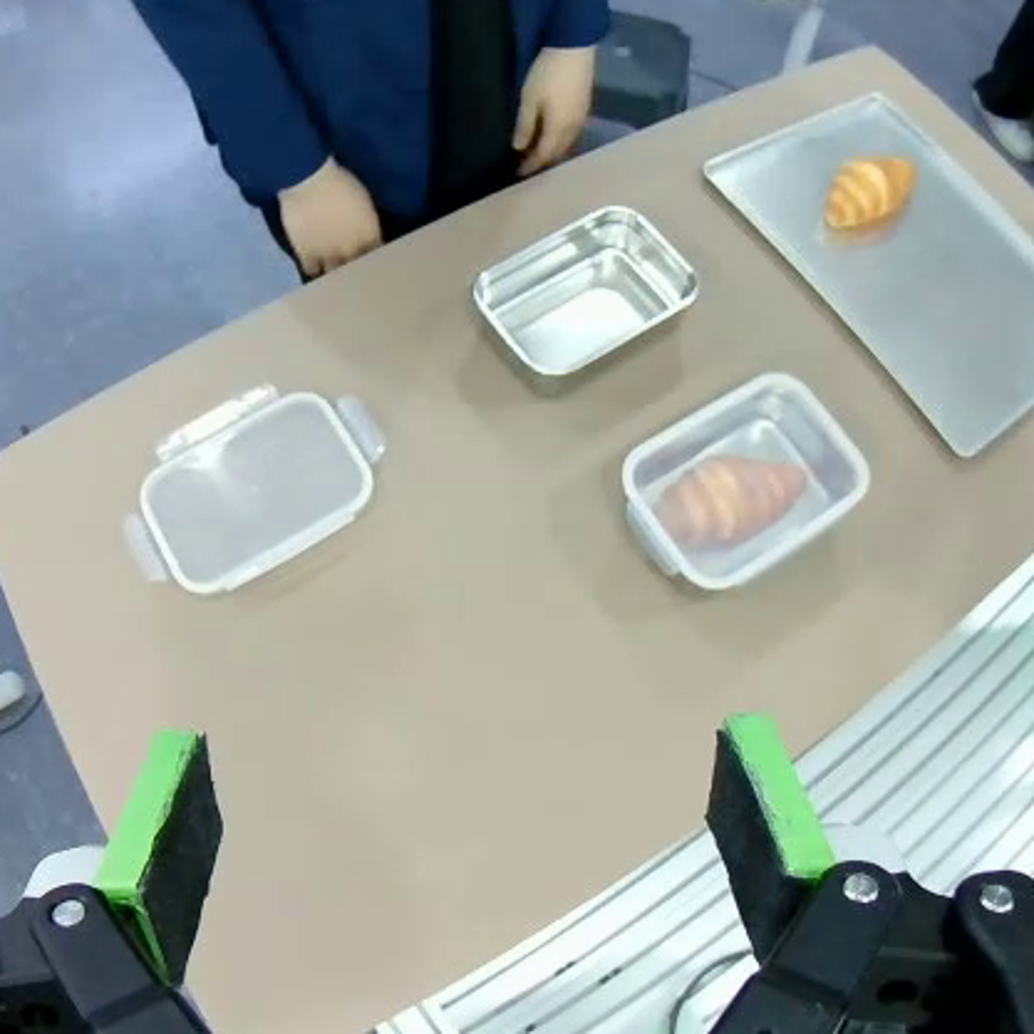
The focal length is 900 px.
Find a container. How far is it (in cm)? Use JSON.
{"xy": [772, 420], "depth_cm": 75.8}
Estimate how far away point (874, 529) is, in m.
0.735
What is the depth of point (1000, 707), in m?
0.803
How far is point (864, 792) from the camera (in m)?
0.777
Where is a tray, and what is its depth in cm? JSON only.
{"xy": [975, 323], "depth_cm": 82.2}
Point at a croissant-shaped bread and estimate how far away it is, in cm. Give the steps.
Position in the image: (727, 497)
Edges: (706, 459), (755, 531)
Size in pixels = √((755 - 706)² + (531 - 459)²) = 87 px
Physical size ≈ 7.4 cm
Depth = focal length × physical size / size in pixels = 900 × 7.4 / 87 = 76.6 cm
